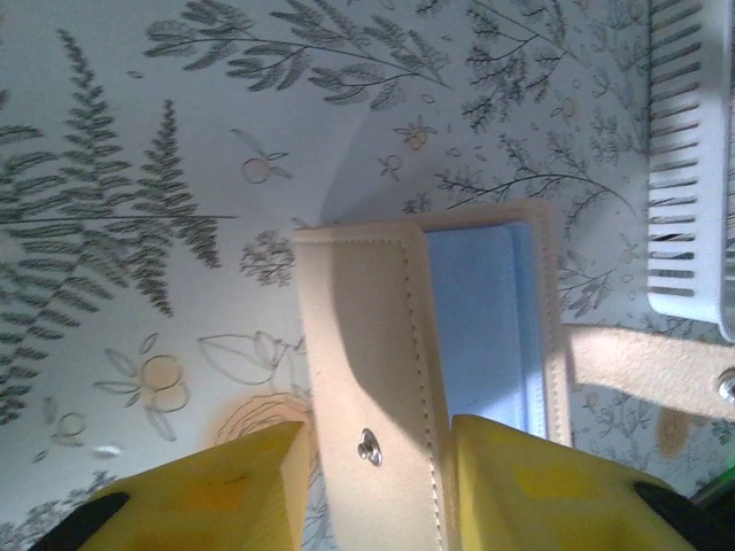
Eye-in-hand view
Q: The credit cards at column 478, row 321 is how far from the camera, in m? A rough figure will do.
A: about 0.14 metres
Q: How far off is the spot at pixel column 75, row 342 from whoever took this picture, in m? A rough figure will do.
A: about 0.12 metres
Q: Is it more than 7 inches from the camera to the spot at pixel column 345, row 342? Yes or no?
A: no
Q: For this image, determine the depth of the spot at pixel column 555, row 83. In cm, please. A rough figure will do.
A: about 21 centimetres
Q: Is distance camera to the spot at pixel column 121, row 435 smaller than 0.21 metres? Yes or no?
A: yes
